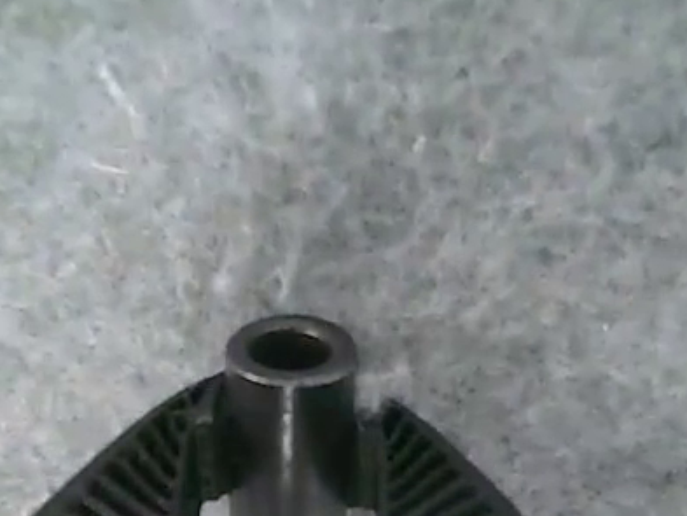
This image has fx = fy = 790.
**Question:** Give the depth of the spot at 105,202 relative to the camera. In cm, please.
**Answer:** 13.0cm

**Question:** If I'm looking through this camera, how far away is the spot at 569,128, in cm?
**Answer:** 12.9cm

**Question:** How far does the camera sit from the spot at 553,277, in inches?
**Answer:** 5.2in

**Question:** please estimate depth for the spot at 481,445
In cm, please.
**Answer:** 13.5cm

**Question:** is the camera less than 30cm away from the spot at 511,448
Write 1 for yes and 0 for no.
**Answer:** 1

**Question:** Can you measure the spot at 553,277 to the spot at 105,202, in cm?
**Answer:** 7.5cm

